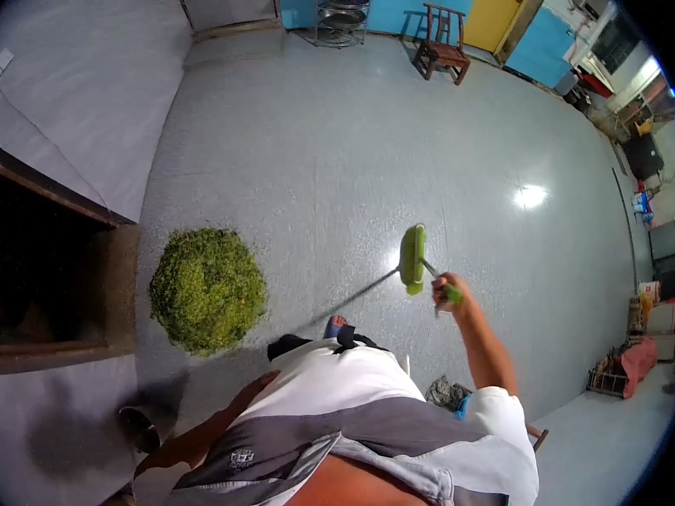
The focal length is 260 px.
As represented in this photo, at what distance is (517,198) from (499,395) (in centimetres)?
202.0

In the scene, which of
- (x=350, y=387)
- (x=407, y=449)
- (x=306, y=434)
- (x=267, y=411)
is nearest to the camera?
(x=407, y=449)

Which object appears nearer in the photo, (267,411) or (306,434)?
(306,434)

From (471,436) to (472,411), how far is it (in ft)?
0.315

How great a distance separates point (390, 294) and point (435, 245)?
1.352 ft

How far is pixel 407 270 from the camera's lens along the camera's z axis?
1.442 m

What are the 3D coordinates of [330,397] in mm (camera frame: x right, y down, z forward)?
(-5, 178, 287)

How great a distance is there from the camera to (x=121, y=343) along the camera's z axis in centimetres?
123.5

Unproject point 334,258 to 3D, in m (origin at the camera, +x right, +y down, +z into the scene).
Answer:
(-0.018, 0.033, 1.473)

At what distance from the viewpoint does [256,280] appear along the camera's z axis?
1398mm

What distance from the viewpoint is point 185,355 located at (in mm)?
1277

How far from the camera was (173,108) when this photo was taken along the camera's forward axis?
158.7 centimetres

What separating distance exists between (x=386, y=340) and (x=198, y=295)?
3.417 feet

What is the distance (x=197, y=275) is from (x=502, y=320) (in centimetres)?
194.2

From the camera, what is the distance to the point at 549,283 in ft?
5.384

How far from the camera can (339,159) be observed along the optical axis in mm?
1556

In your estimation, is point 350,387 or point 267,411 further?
point 350,387

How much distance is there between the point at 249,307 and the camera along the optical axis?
1366 mm

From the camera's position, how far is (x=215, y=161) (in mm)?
1532

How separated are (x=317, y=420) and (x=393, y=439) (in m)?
0.087

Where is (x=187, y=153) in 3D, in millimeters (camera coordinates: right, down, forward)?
(-1041, -717, 1518)

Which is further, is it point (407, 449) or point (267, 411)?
point (267, 411)

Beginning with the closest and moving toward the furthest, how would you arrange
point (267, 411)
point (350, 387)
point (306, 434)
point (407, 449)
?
point (407, 449), point (306, 434), point (267, 411), point (350, 387)
